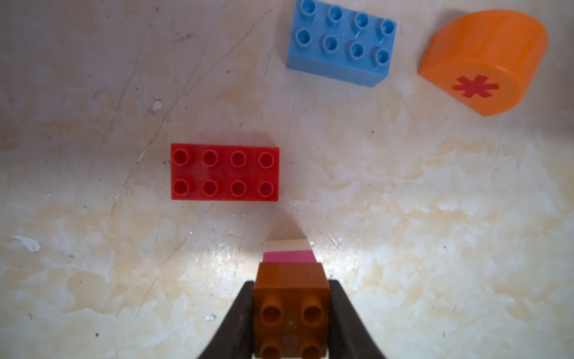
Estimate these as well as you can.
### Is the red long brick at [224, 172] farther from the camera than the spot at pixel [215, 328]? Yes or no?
No.

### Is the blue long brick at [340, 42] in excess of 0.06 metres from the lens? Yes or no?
Yes.

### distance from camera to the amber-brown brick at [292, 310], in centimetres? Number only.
7.9

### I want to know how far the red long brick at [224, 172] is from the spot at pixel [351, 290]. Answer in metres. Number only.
0.124

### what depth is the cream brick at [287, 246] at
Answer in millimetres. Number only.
134

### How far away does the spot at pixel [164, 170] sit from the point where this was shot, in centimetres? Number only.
13.6

